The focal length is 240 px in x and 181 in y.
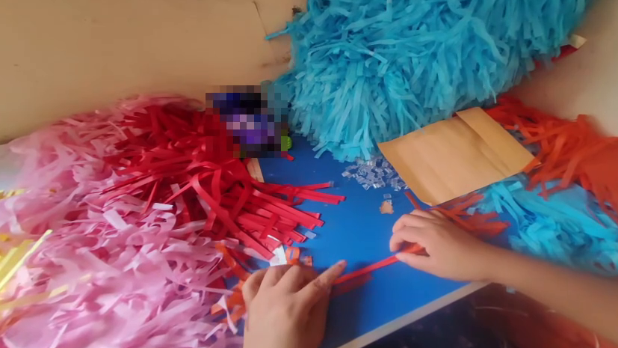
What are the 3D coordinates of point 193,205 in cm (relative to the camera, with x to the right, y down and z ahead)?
(-16.9, 5.7, 42.0)

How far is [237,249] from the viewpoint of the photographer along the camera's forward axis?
1.269 ft

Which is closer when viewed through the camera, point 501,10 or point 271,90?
point 501,10

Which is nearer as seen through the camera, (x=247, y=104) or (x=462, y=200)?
(x=462, y=200)

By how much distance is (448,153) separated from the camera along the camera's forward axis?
38.2 centimetres

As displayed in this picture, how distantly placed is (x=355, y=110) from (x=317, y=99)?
0.082 m

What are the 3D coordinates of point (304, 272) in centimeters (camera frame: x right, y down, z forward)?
(-0.1, 15.4, 32.9)

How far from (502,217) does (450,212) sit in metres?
0.085

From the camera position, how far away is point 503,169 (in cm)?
34.2

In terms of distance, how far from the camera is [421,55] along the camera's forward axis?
0.997 feet

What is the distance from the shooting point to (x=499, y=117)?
385 millimetres

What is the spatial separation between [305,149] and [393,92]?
0.220 meters

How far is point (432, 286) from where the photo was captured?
1.035 feet

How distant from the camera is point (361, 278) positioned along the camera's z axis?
33.7 centimetres

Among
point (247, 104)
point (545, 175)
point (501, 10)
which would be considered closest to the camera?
point (501, 10)

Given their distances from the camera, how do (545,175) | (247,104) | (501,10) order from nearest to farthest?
(501,10)
(545,175)
(247,104)

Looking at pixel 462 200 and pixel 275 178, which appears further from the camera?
pixel 275 178

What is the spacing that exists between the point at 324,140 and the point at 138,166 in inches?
11.68

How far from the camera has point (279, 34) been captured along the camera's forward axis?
410 millimetres

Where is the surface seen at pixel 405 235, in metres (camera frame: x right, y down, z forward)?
(0.125, 0.104, 0.309)

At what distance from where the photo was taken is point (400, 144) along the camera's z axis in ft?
1.364

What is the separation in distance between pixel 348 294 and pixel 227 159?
32.1 cm

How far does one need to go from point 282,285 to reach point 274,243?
3.12 inches
